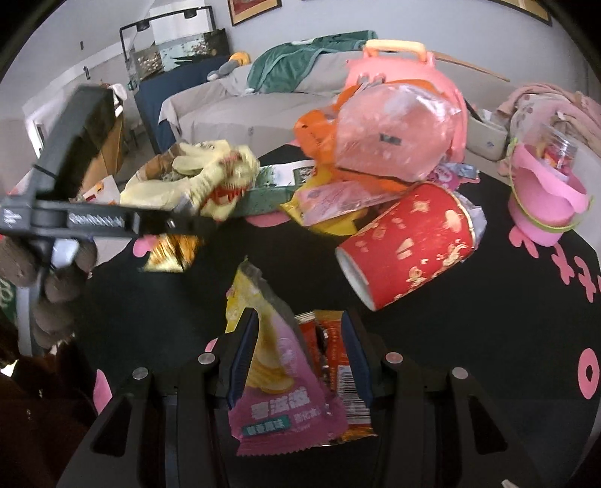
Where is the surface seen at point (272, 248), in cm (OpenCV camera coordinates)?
(-2.4, -0.6, 21.2)

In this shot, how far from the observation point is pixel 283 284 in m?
0.183

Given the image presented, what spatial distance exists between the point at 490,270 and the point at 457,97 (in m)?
0.206

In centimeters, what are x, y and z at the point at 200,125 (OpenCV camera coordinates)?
(-60.8, -80.3, 117.7)

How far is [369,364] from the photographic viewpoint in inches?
2.87

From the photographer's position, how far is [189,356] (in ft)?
0.485

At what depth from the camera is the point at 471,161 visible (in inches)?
17.01

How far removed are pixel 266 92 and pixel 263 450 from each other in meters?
1.798

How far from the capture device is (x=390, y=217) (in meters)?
0.138

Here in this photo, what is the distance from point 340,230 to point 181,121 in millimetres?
1814

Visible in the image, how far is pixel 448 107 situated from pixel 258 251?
0.647 ft

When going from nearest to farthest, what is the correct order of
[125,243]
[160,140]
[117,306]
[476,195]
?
[117,306] → [476,195] → [125,243] → [160,140]

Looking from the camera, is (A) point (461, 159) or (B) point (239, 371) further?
(A) point (461, 159)

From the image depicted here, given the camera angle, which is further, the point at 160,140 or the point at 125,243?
the point at 160,140

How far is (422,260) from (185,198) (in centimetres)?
18.6

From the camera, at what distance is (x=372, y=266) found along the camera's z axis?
0.127 metres

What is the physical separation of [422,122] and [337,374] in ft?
0.534

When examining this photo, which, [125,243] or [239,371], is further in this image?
[125,243]

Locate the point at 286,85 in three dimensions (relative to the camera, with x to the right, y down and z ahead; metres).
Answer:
(-0.078, -1.119, 1.227)

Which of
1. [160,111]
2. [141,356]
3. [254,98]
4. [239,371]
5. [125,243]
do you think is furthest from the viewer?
[160,111]

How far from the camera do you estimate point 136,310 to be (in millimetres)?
180

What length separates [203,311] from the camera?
0.573ft

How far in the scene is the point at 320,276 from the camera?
18.4cm
